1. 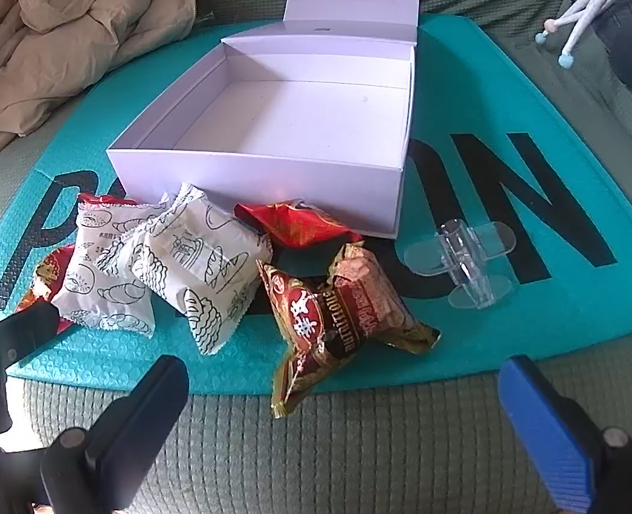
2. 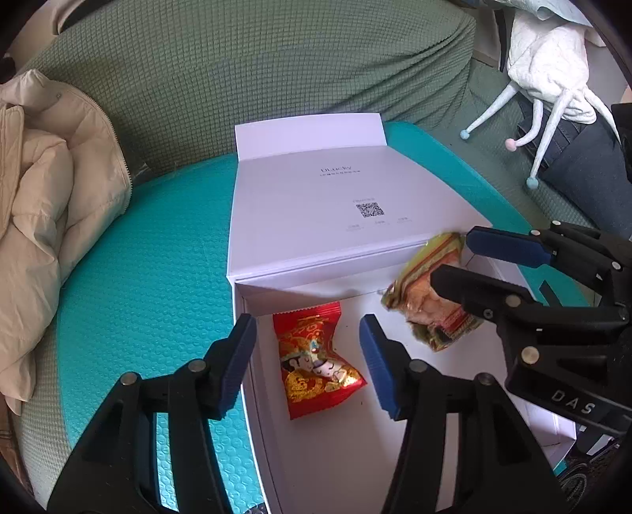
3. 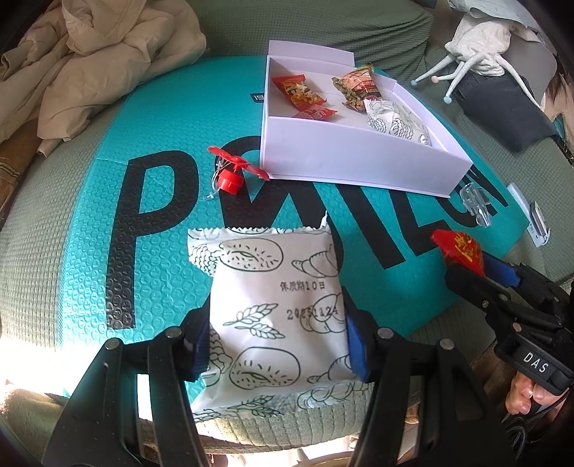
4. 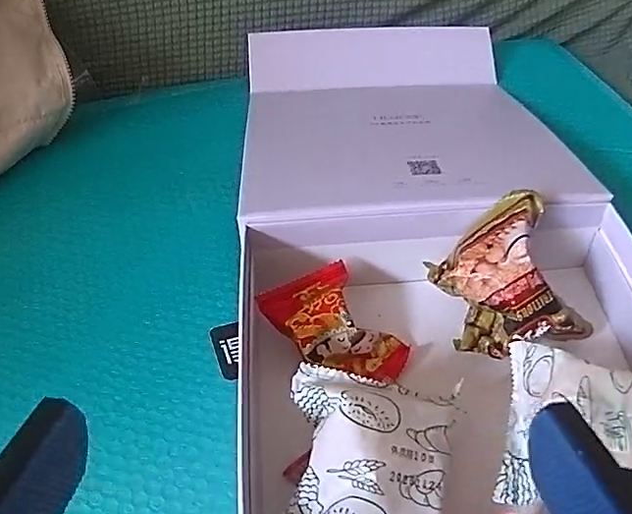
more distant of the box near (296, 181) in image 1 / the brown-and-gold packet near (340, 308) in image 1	The box.
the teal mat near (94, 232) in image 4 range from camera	401 mm.
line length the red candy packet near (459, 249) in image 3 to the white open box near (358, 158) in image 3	107 mm.
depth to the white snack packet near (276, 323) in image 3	77 mm.
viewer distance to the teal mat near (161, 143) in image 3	205 mm.
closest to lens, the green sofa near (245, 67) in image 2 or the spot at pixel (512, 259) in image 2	The spot at pixel (512, 259) in image 2.
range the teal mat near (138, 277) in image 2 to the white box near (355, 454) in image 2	253 mm.
